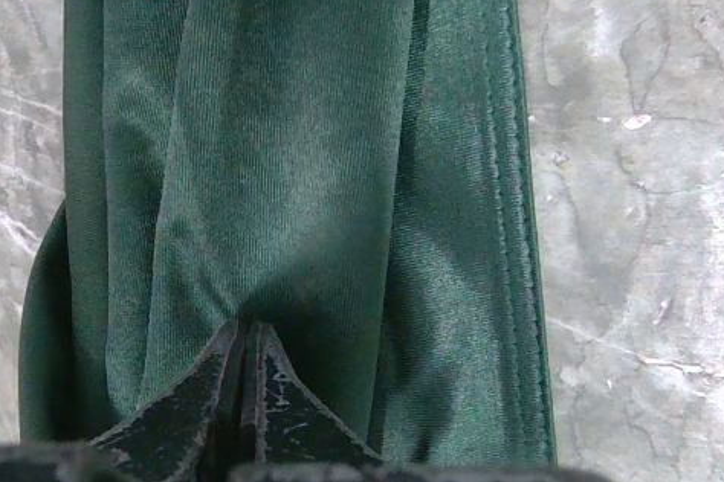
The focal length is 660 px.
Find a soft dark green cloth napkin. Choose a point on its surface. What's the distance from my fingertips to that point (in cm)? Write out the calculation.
Where the fingertips would meet: at (250, 333), depth ≈ 14.9 cm
Soft dark green cloth napkin: at (300, 167), depth ≈ 14.0 cm
Ahead = object depth − fingertip depth = 14.0 − 14.9 = -0.9 cm
Right of the fingertips ≈ 1.1 cm
Down from the fingertips ≈ -3.6 cm
Straight-line distance = √(ahead² + right² + down²) = √((-0.9)² + 1.1² + (-3.6)²) = 3.9 cm
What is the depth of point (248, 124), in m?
0.142
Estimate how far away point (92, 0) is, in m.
0.155
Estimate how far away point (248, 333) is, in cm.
13.2
